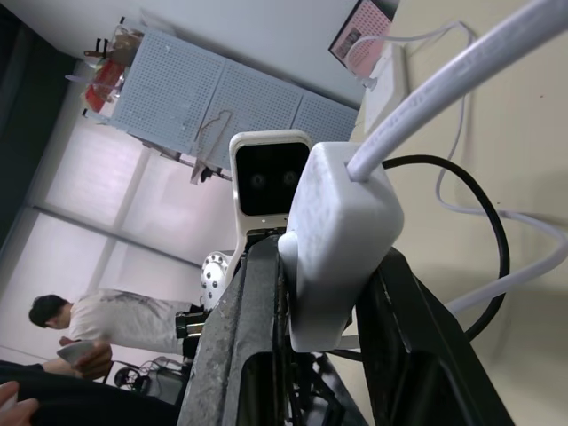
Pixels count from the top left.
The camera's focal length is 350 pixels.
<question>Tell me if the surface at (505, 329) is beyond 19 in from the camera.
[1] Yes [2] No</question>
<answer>2</answer>
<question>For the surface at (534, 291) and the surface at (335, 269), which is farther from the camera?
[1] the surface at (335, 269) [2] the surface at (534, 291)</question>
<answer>2</answer>
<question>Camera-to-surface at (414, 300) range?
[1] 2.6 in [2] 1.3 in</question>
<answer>1</answer>
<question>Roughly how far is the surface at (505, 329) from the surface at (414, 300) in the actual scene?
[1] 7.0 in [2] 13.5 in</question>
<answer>1</answer>
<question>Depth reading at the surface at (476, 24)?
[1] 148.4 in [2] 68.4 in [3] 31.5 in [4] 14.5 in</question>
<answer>4</answer>
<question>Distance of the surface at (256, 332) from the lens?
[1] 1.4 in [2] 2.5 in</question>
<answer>2</answer>
